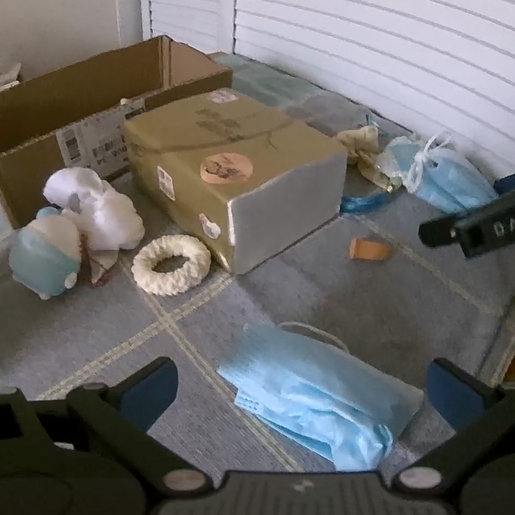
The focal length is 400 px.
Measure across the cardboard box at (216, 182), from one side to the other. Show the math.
True size ~ 10.2 cm
Edges: (177, 223), (283, 114)
Size in the image = sqrt((283 - 177)**2 + (223 - 114)**2) = 152 px
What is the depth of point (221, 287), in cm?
23.4
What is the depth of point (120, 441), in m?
0.07
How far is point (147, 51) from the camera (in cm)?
36.7
